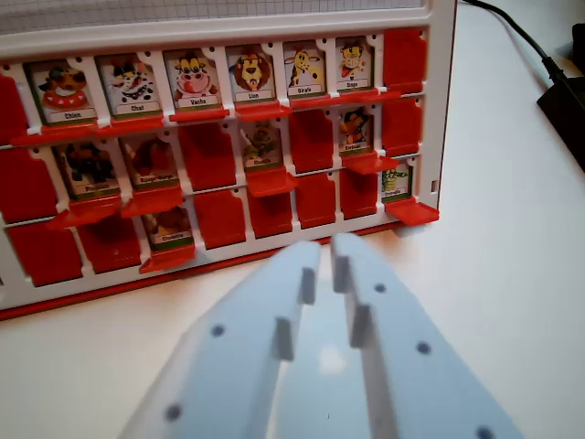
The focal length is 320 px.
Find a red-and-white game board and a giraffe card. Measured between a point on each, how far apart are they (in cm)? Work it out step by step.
Red-and-white game board: at (219, 146), depth ≈ 18.1 cm
Giraffe card: at (305, 69), depth ≈ 18.6 cm
Gap across the image ≈ 6.7 cm
Depth gap = 18.6 − 18.1 = 0.5 cm
Total distance = √(gap across the image² + depth gap²) = √(6.7² + 0.5²) = 6.7 cm
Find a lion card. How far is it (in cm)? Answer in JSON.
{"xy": [253, 73], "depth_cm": 17.8}
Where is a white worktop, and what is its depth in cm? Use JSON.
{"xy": [512, 302], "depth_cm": 22.5}
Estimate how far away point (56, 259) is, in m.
0.176
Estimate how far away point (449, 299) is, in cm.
22.2
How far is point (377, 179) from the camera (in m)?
0.220
